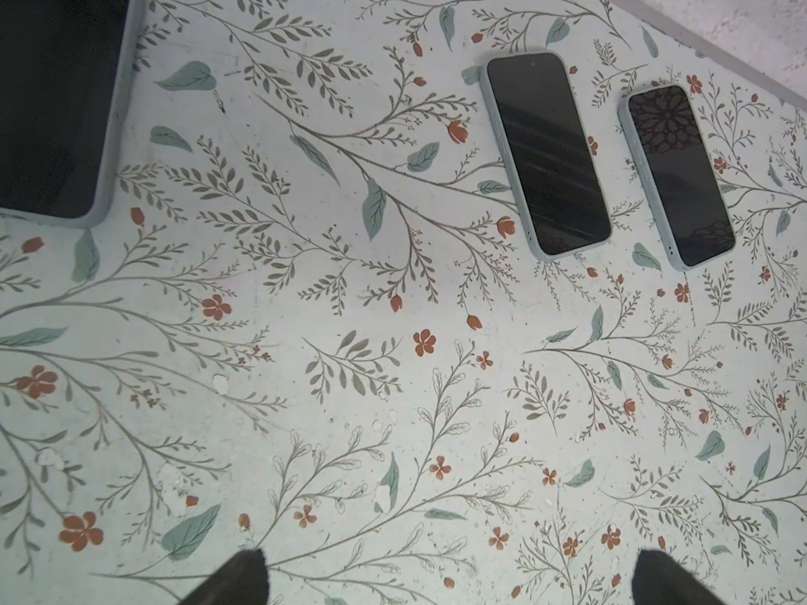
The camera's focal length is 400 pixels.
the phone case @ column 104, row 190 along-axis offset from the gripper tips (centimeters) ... 17.5
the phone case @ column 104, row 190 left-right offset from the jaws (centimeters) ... left 18.9
